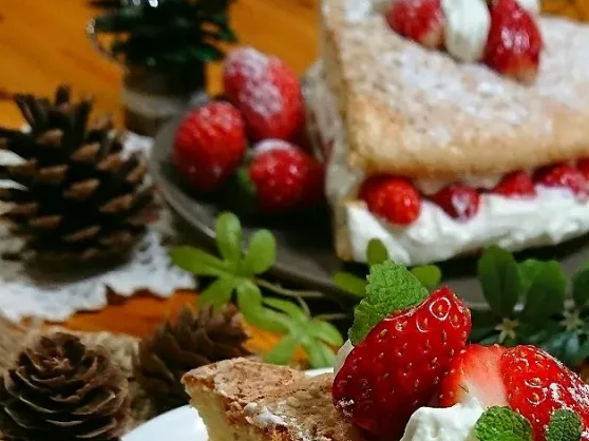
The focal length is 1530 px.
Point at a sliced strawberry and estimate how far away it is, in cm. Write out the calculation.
Pixel: (401, 364)
Edge pixels: (352, 420), (459, 300)
Apparent size = √((459 − 352)² + (420 − 300)²) = 161 px
Real size ≈ 3.0 cm
Depth = focal length × real size / apparent size = 1530 × 3.0 / 161 = 28.5 cm
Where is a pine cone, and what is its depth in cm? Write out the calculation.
Pixel: (187, 350)
Edge pixels: (141, 385), (236, 312)
Apparent size = √((236 − 141)² + (385 − 312)²) = 120 px
Real size ≈ 2.8 cm
Depth = focal length × real size / apparent size = 1530 × 2.8 / 120 = 35.7 cm
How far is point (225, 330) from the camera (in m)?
0.36
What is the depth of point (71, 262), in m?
0.43
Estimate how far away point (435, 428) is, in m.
0.27
